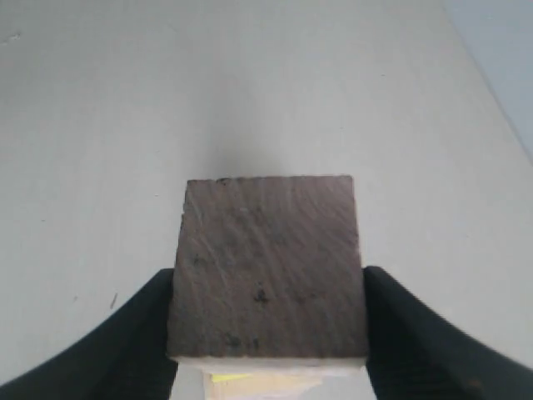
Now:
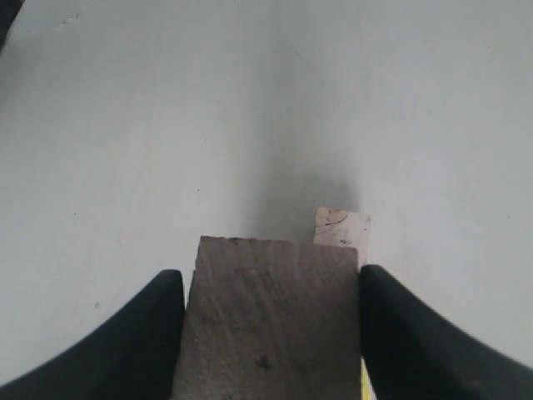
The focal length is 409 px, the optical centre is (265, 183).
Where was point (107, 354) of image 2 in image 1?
on the gripper
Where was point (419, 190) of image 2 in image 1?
hidden
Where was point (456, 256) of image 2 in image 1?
[366, 239]
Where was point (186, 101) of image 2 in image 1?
[138, 117]
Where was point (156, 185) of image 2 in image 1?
[118, 192]
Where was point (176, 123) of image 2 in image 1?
[131, 137]
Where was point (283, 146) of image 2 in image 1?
[228, 156]
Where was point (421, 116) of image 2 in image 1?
[337, 130]
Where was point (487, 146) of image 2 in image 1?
[386, 154]
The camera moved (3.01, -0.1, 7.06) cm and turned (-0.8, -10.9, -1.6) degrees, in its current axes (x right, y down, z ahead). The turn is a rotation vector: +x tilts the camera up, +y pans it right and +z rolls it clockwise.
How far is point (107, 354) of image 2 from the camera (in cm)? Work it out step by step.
Same point in image 1: it moves with the camera, so can't triangulate
Estimated depth ≈ 7.4 cm
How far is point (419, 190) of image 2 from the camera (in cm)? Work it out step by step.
Same point in image 1: hidden, so can't triangulate
Estimated depth ≈ 36.5 cm
